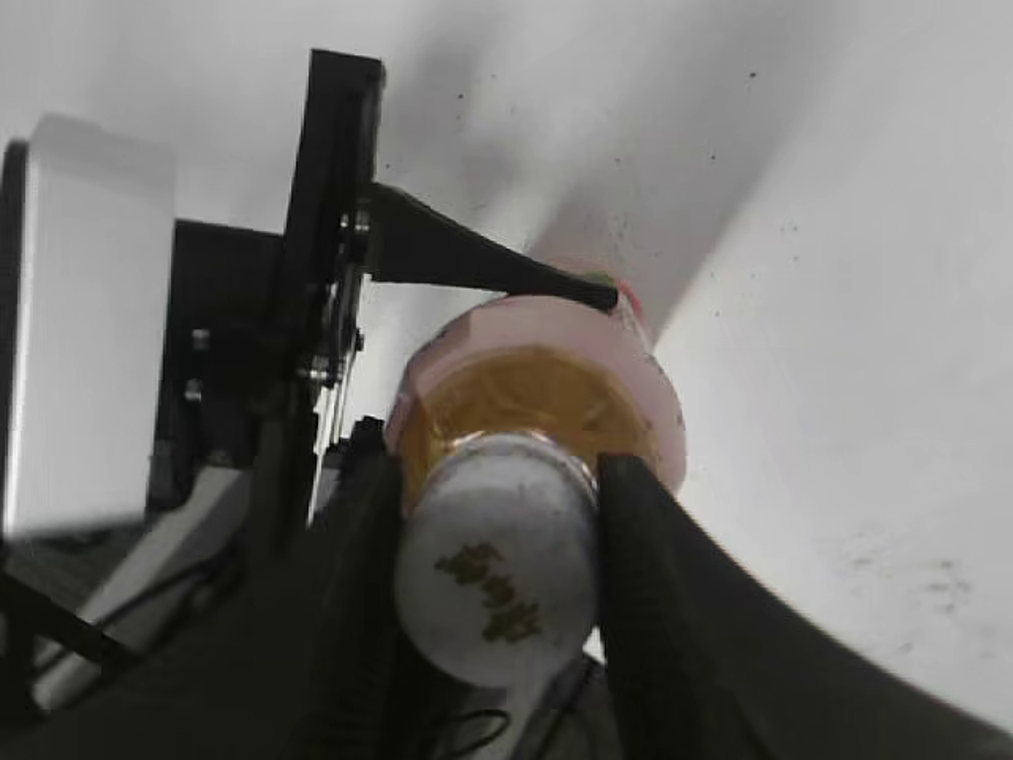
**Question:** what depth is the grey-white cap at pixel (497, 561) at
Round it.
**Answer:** Depth: 0.10 m.

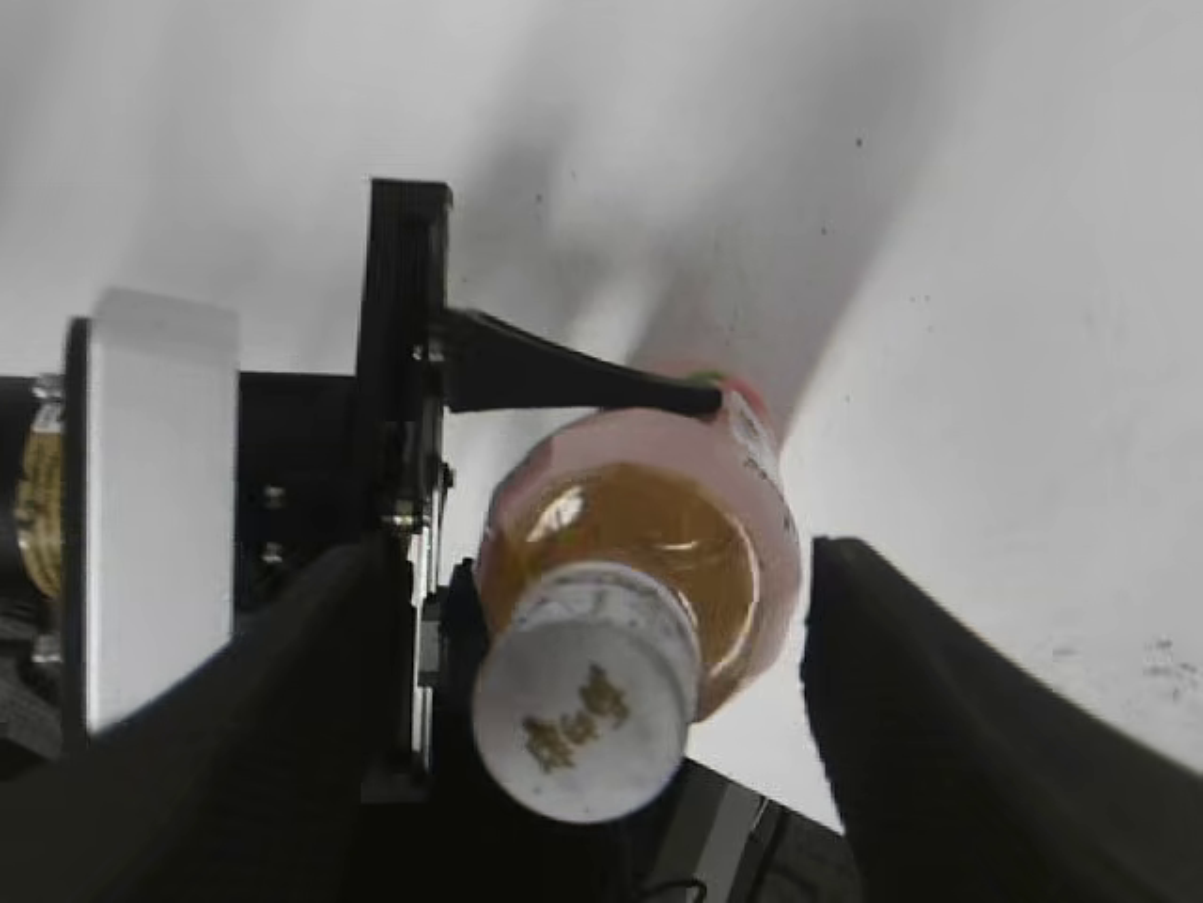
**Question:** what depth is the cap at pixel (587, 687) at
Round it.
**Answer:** Depth: 0.12 m.

